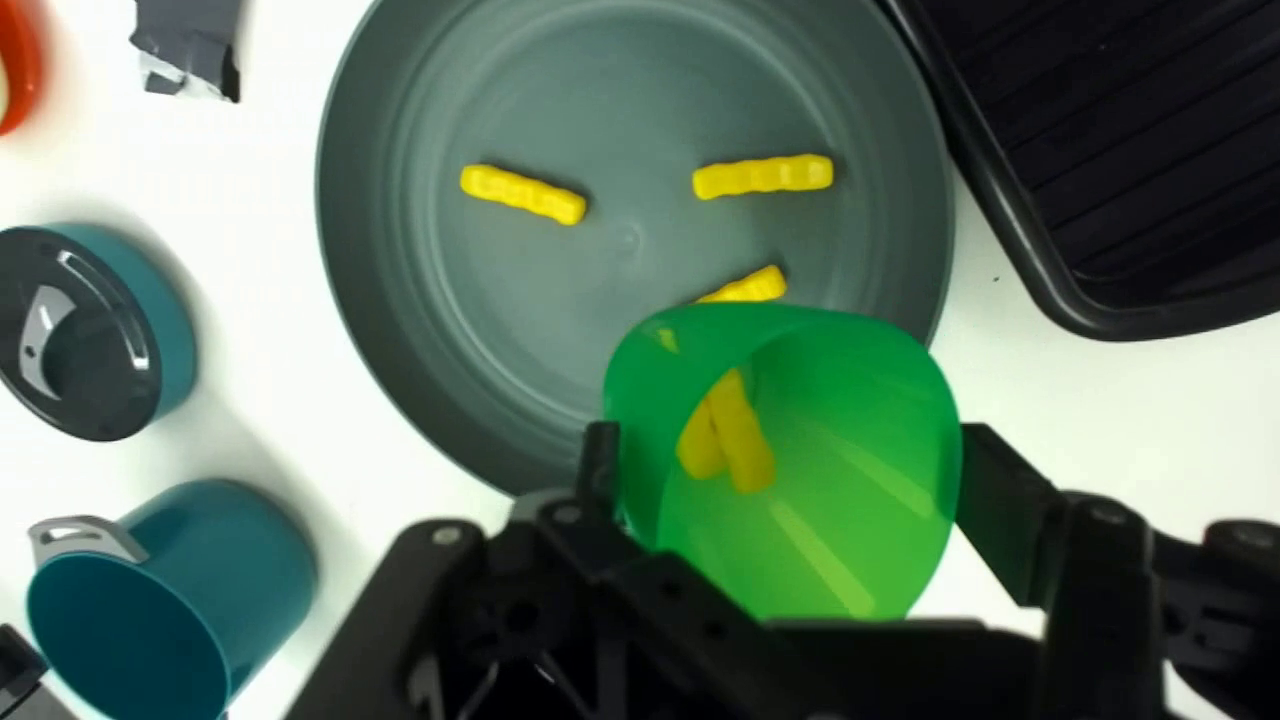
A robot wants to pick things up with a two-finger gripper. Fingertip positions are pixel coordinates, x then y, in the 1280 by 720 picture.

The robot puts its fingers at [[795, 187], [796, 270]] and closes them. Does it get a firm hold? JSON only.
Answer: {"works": false, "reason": "finger_hits_object"}

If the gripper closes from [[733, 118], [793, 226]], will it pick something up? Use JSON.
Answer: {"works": true}

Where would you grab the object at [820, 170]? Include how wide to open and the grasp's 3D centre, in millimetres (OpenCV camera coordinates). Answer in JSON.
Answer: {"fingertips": [[762, 128], [766, 215]], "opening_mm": 34, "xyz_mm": [48, -76, 293]}

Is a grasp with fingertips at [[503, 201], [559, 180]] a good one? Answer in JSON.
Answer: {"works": false, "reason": "too_narrow"}

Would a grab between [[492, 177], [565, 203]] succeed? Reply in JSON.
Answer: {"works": false, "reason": "too_narrow"}

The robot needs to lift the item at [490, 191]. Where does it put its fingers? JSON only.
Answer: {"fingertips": [[522, 228], [536, 150]]}

